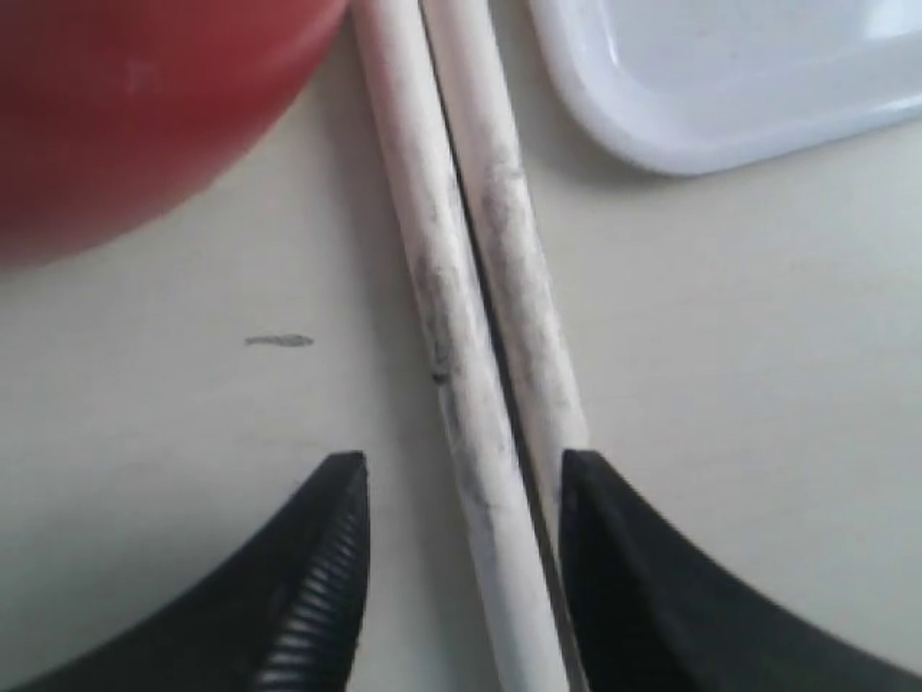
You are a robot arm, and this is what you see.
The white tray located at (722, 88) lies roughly 11.0 centimetres from the fingertips.
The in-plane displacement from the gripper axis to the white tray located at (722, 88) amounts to 5.8 centimetres to the right and 6.3 centimetres up.
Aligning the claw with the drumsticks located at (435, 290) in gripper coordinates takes 0.6 centimetres to the left and 2.5 centimetres up.
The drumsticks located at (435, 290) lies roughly 4.7 centimetres from the fingertips.
